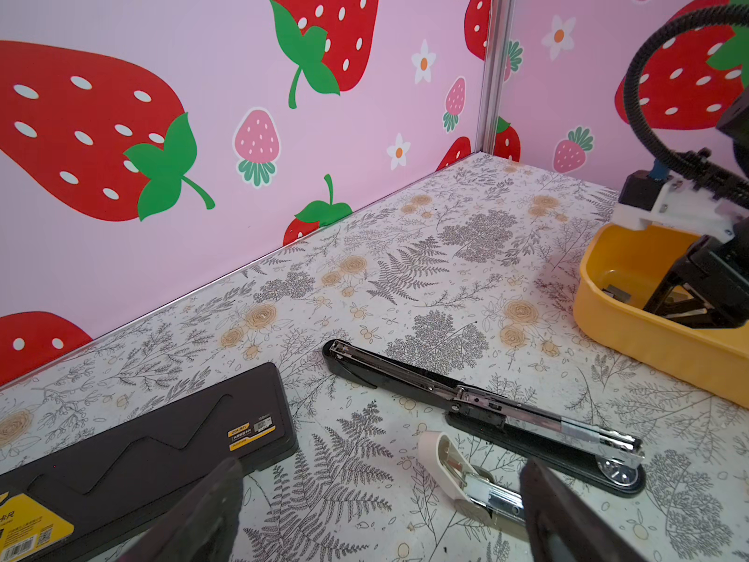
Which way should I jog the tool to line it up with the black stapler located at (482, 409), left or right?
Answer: right
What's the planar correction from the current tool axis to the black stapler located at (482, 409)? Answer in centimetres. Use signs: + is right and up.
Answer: (8.6, -11.3)
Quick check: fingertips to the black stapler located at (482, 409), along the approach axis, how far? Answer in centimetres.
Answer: 13.5
